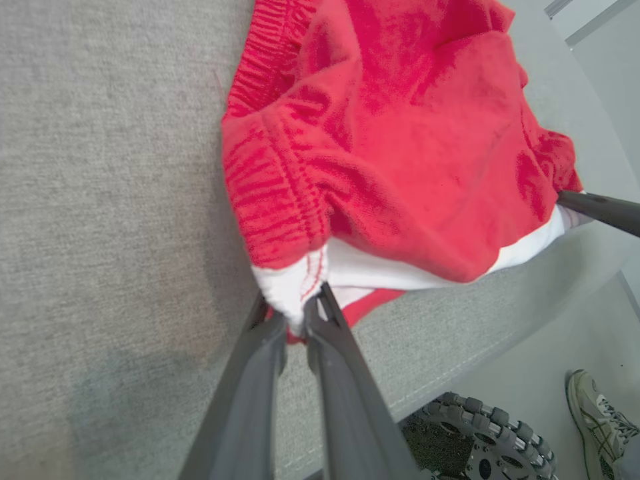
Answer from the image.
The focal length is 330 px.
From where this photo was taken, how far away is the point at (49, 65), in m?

0.105 m

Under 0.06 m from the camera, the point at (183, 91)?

No

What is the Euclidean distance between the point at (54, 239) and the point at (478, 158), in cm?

18.4 cm

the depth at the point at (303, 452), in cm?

12.6 cm

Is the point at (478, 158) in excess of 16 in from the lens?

No

